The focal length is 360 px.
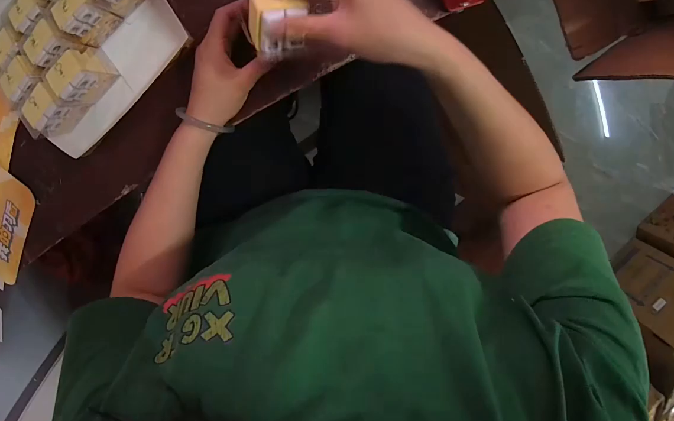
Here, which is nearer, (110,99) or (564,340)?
(564,340)

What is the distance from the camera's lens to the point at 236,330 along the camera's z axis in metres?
0.224

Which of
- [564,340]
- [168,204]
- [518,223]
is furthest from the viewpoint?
[168,204]

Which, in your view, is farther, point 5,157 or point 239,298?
point 5,157

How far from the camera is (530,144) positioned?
0.299 m

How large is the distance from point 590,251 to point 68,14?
0.547m

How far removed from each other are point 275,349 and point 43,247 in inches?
16.84

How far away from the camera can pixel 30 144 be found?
356mm

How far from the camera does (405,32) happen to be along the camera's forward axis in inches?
9.06

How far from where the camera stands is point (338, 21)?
233mm

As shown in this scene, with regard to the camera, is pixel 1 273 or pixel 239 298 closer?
pixel 239 298

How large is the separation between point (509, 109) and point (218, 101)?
0.280 metres

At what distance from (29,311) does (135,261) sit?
66.0 centimetres

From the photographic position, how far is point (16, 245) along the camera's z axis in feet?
1.288

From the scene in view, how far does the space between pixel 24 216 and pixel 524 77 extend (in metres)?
0.894

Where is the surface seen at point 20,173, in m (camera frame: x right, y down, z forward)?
(-0.444, -0.037, 0.365)

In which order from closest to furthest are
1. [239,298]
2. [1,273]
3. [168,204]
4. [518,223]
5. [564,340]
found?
[564,340] → [239,298] → [518,223] → [168,204] → [1,273]

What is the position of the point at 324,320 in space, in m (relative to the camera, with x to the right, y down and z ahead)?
(-0.008, 0.071, 0.229)

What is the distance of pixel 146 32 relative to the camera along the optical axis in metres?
0.346

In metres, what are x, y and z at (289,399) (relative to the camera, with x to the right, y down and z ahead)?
(-0.026, 0.111, 0.191)

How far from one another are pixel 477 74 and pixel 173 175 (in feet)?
0.992

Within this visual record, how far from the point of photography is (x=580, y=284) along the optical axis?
0.229m

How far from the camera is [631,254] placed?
3.918 feet
